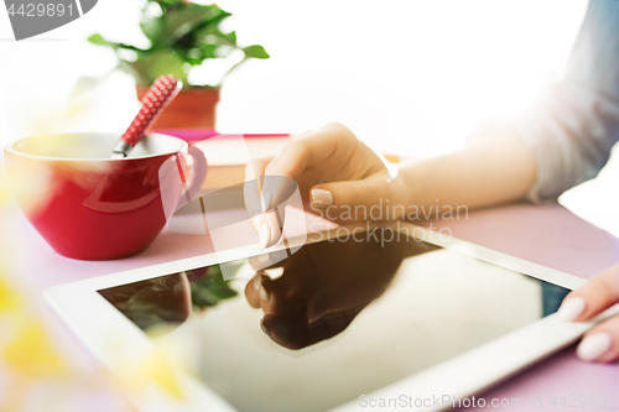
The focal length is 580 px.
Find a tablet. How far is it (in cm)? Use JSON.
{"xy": [328, 323], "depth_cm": 25.3}
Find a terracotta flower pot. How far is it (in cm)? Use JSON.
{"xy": [187, 109], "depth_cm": 55.5}
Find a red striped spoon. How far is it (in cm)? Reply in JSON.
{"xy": [147, 113], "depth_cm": 34.1}
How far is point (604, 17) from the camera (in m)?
0.483
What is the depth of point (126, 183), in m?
0.303
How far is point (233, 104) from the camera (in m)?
0.747
